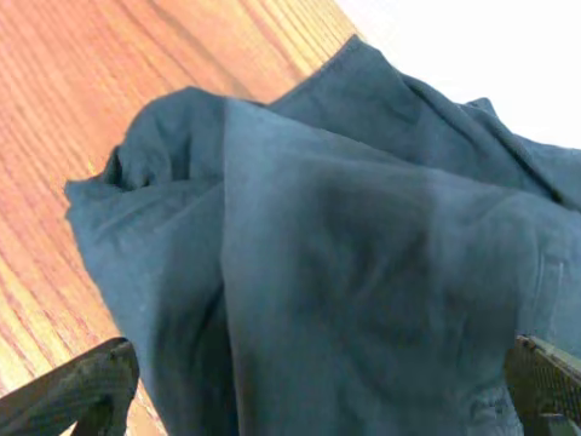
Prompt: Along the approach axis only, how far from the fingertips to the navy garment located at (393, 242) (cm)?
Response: 14.6

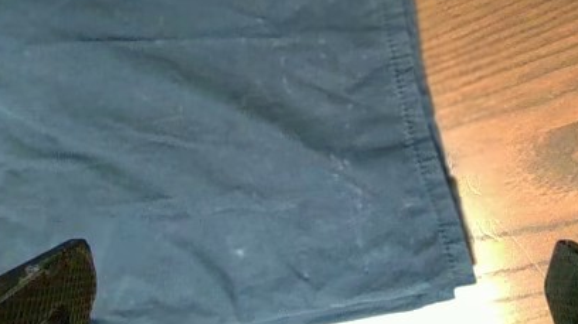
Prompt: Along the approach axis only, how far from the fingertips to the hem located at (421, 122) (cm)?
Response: 17.6

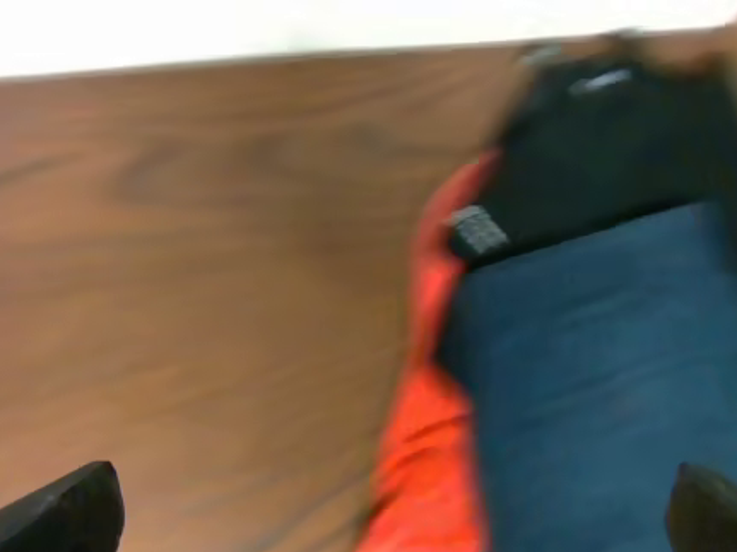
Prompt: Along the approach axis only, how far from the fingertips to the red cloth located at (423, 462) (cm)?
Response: 21.0

